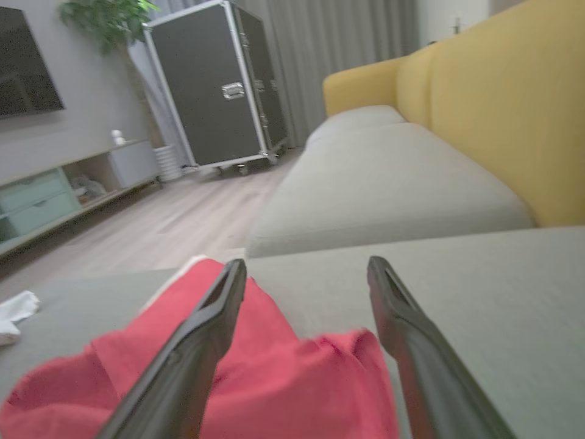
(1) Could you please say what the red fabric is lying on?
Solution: The grey seat cushion
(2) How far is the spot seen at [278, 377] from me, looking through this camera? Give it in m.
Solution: 0.18 m
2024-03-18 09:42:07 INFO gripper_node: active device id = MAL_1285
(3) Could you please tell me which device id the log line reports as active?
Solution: The log line reports the active device id as MAL_1285.
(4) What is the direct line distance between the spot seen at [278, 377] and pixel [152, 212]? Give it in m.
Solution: 2.37 m
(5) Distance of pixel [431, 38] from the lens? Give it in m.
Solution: 2.51 m
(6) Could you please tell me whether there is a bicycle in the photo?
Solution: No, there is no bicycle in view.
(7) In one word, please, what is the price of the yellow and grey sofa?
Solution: Unknown
